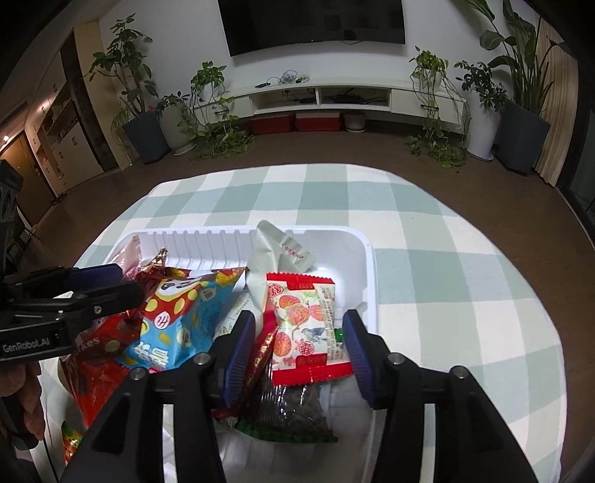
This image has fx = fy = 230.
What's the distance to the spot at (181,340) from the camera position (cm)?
About 10.6 centimeters
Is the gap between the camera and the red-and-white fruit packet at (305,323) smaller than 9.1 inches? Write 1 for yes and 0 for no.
1
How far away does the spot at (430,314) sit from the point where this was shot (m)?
About 0.144 meters
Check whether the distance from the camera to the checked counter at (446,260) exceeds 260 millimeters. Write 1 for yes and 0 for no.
0
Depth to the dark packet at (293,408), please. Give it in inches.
About 4.1 inches
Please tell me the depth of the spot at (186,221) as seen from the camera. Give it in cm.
About 25.4 centimeters
